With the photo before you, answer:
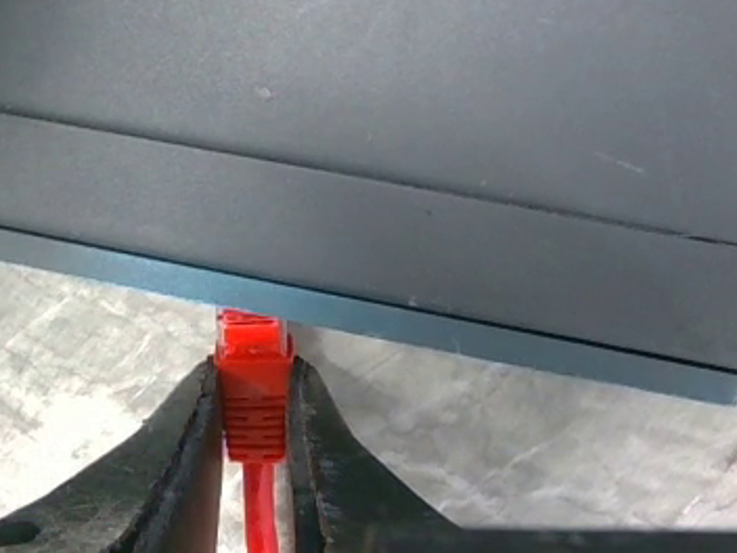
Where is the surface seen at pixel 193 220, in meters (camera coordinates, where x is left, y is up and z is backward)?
(0.023, 0.007, -0.105)

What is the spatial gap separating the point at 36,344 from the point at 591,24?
118 mm

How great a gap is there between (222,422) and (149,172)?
5.1 centimetres

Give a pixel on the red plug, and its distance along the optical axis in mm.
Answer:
[252, 352], 138 mm

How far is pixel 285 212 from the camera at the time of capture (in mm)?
104

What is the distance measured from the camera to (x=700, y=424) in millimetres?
155

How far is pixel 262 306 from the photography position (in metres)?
0.11

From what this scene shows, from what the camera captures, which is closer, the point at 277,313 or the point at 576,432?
the point at 277,313

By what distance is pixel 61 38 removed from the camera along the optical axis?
3.92 inches

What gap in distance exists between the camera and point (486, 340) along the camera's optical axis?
108 millimetres

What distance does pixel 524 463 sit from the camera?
159 mm

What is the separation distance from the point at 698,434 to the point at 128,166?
0.11 metres

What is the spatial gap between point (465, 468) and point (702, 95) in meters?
0.09

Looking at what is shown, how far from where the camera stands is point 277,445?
142 mm

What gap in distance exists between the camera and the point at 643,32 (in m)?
0.10

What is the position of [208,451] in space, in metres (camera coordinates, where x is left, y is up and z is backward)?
(0.022, -0.024, -0.112)

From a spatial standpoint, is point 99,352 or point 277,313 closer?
point 277,313
